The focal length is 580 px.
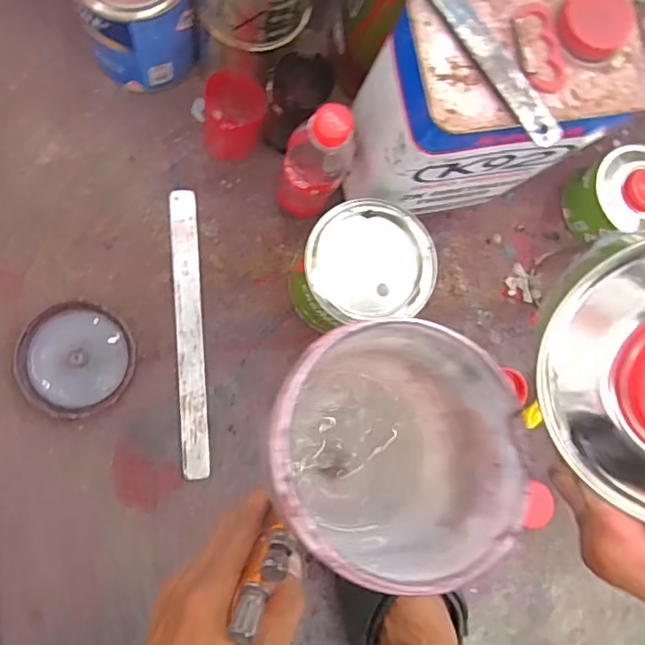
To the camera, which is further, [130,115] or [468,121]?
[130,115]

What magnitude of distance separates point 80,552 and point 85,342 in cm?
19.4

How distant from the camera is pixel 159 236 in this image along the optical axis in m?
0.569

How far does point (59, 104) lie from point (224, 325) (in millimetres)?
281

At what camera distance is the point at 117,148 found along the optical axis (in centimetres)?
56.7

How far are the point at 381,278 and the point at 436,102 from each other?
0.520 feet

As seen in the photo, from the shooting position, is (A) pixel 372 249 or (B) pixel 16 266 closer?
(A) pixel 372 249

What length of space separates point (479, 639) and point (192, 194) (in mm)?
531

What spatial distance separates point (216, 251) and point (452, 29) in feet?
1.007

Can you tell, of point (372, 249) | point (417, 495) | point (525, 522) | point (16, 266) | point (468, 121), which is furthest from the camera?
point (16, 266)

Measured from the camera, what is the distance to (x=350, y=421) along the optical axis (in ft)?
1.015

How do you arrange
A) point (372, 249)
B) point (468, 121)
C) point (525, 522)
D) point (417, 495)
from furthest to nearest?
point (372, 249)
point (468, 121)
point (417, 495)
point (525, 522)

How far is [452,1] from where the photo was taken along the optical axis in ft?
1.223

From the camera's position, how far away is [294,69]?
0.521 m

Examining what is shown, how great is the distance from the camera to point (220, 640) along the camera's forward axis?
1.060 feet

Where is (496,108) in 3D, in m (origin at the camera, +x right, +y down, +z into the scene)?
(0.114, -0.141, 0.378)

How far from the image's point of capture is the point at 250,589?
324 millimetres

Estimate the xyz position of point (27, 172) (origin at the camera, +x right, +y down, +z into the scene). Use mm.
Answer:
(-292, -149, 544)

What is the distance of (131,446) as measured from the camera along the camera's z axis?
55.3cm

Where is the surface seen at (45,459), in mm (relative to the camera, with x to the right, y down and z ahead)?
(-257, 126, 526)

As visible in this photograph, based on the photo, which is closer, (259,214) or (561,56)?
(561,56)

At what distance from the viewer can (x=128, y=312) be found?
0.557 m

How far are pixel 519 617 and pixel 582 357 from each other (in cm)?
50.6
